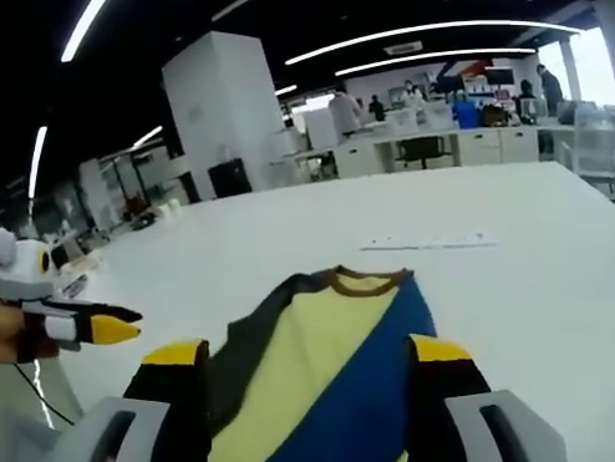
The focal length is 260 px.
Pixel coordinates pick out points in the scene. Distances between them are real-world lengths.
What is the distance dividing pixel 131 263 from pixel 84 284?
268 millimetres

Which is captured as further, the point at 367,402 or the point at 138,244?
the point at 138,244

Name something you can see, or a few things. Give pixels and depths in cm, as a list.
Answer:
- strip [430, 240]: 49.6 cm

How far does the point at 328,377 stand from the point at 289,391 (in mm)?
49

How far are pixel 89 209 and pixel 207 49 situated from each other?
646.0 cm

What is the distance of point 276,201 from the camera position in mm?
1089

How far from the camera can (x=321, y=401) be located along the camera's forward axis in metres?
0.244

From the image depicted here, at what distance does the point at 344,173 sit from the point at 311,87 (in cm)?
531.3

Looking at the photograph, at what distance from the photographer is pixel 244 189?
2868 millimetres

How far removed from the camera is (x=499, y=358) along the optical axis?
0.216 m

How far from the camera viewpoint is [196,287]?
1.900 ft

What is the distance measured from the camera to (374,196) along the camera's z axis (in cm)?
83.4

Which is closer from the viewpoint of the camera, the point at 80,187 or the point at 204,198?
the point at 204,198

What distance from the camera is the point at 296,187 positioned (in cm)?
121.3

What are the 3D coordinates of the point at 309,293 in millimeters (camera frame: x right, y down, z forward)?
(3, 106, 440)

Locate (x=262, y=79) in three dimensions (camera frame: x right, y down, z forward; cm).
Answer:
(-60.7, -203.4, 308.1)

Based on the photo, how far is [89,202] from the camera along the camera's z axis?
5.796 m

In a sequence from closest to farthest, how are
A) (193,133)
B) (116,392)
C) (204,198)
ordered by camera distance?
1. (116,392)
2. (193,133)
3. (204,198)
